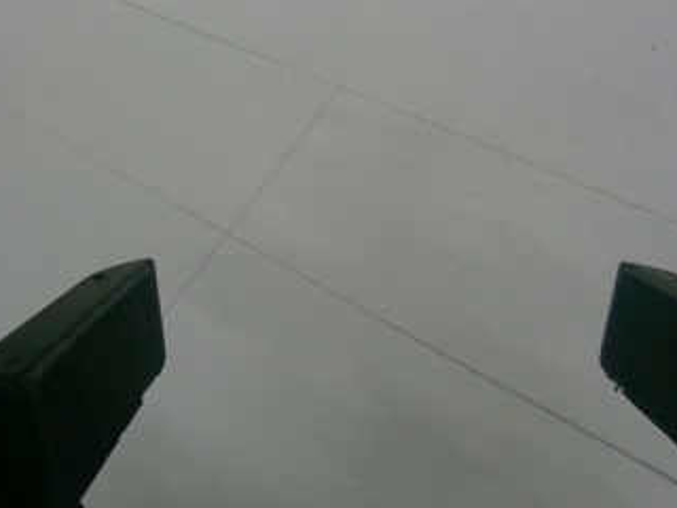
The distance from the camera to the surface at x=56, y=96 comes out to 24.3 centimeters.
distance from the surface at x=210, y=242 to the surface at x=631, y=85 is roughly 20.8 centimeters
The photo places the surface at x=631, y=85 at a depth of 21.5 centimeters.
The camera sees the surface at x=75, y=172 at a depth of 22.1 centimeters.
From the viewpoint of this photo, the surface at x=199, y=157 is 21.8 centimeters away.
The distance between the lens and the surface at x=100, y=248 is 20.2 centimeters.
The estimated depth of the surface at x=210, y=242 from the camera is 19.9 centimeters.
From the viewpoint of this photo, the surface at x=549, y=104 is 21.4 centimeters away.
